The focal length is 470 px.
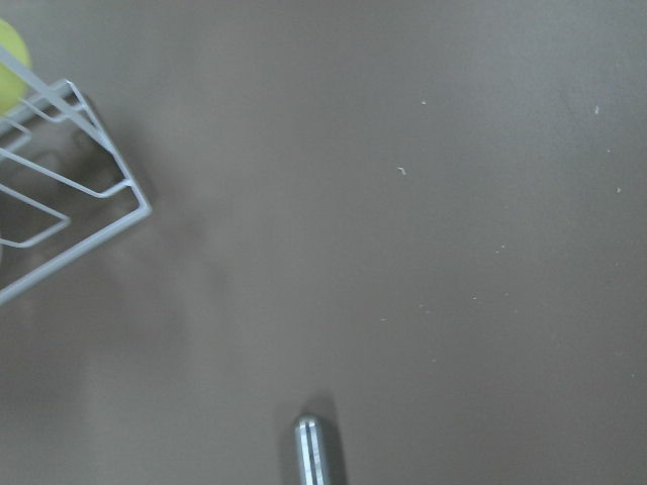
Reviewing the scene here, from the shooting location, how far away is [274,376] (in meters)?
0.358

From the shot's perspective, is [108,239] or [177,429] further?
[108,239]

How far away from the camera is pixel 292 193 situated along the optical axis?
38.4 cm

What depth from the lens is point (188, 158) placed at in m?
0.389

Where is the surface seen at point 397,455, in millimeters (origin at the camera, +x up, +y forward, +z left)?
(-155, 348, -55)

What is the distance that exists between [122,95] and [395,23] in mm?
243

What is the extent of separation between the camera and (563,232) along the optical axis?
37.8 centimetres

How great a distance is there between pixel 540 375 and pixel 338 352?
0.509ft

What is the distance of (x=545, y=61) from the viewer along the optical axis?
0.405 meters

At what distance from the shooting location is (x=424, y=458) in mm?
348

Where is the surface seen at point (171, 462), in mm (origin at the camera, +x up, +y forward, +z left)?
(-161, 347, 113)

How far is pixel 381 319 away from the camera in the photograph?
366mm

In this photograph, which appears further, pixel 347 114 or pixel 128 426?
pixel 347 114

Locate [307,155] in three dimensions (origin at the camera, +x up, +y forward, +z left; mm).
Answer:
(75, 390, 13)

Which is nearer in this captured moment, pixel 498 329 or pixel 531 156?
pixel 498 329

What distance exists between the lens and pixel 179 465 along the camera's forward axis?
1.138ft

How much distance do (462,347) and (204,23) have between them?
1.141 feet

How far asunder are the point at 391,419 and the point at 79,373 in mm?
240

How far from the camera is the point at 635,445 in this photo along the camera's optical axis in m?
0.350

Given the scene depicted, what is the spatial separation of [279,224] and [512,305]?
0.194 meters

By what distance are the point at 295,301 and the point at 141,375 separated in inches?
5.11
